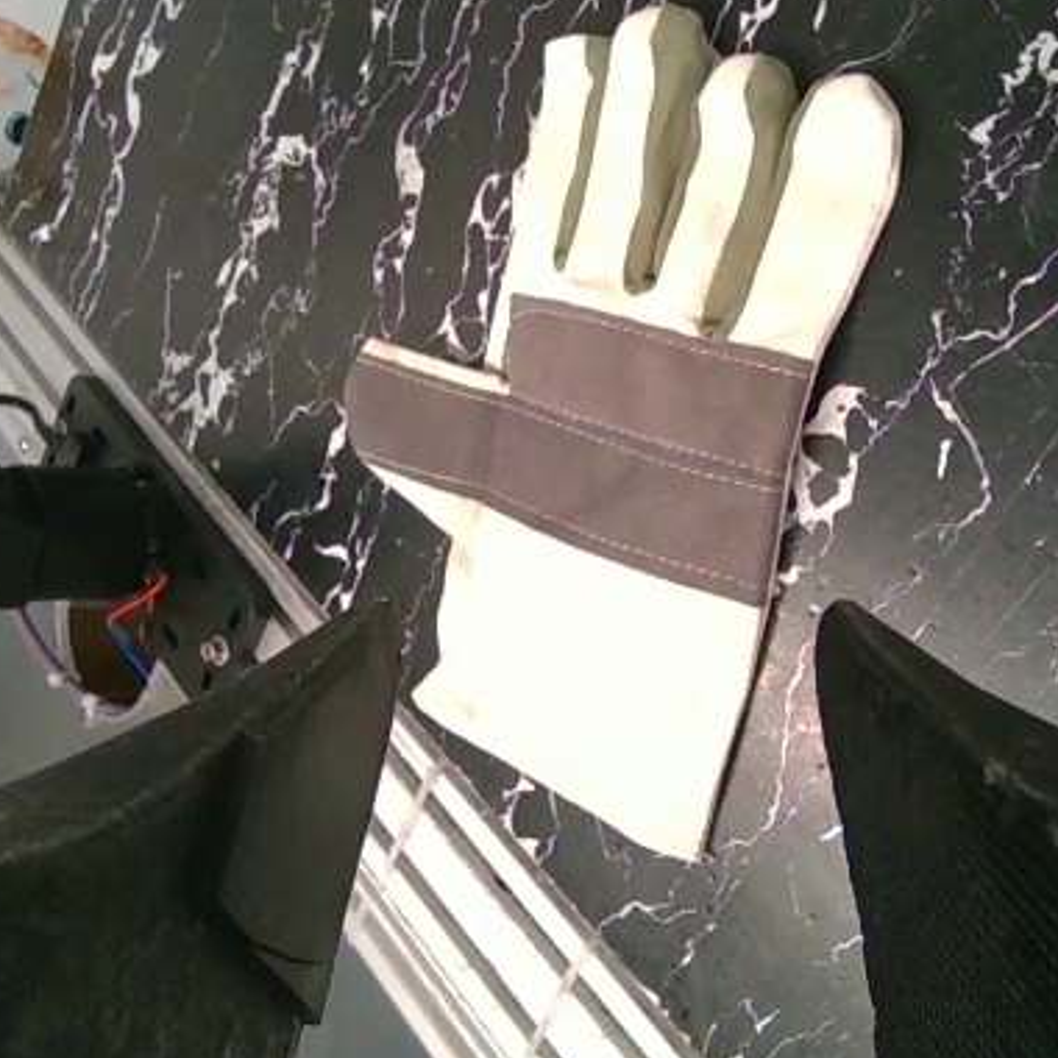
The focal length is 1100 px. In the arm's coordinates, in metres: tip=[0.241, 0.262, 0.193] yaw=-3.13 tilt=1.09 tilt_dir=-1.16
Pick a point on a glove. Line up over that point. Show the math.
Glove: pixel (602, 474)
Where the gripper would land: (1015, 604)
Offset right in the image ≈ -0.126 m
Offset up in the image ≈ 0.040 m
Image right, in the arm's axes = (cos(yaw), sin(yaw)) = (cos(-3.13), sin(-3.13)) = (-1.000, -0.012)
Image up, in the arm's axes = (-sin(yaw), cos(yaw)) = (0.012, -1.000)
Move = offset right × image right + offset up × image up = -0.126 × (-1.000, -0.012) + 0.040 × (0.012, -1.000) = (0.126, -0.038) m
New position = tip + move = (0.241, 0.262) + (0.126, -0.038) = (0.367, 0.224) m
Length of the move = √(0.126² + (-0.038)²) = 0.132 m
Lined up before moving (within 0.02 m)? 0.132 ≥ 0.02, so no
